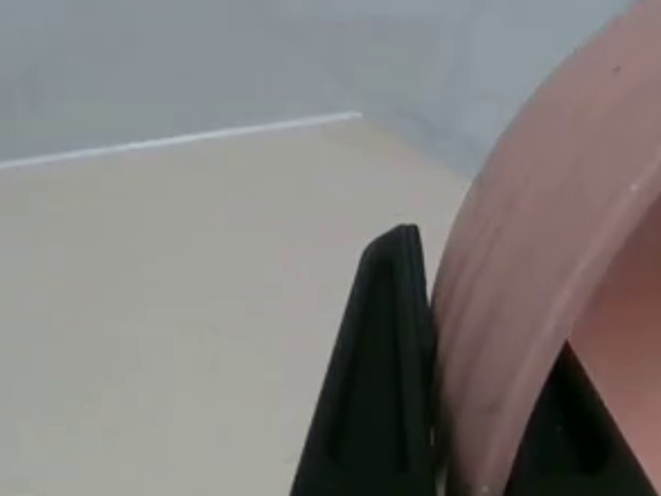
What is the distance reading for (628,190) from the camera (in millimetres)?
65

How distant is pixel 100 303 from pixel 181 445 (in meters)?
0.159

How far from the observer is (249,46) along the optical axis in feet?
2.711

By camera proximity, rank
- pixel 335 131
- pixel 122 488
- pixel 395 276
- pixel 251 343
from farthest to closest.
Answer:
pixel 335 131 → pixel 251 343 → pixel 122 488 → pixel 395 276

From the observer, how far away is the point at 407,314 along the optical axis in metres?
0.094

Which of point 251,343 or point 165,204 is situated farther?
point 165,204

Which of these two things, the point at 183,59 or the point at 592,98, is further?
the point at 183,59

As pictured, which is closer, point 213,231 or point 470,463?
point 470,463

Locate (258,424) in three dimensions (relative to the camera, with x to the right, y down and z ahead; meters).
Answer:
(-0.049, 0.120, 0.498)

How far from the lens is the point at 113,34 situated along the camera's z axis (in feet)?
2.359

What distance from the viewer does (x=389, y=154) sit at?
0.928 m

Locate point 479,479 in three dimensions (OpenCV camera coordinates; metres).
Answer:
(0.015, 0.023, 0.072)

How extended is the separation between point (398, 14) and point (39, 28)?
0.449m

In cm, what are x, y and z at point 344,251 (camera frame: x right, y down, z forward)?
(1.3, 0.4, 71.1)

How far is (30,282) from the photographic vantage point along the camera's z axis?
58.7 cm

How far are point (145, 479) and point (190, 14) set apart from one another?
1.592ft

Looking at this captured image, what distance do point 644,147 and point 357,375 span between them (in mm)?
40

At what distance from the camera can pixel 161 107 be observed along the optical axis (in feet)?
2.605

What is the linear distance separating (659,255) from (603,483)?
0.075 meters

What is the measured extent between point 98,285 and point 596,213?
57.3cm

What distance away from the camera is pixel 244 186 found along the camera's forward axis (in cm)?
78.8

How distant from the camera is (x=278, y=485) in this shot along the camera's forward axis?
45.4 cm

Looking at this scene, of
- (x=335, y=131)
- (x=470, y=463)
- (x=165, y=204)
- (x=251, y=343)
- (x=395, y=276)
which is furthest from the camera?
(x=335, y=131)
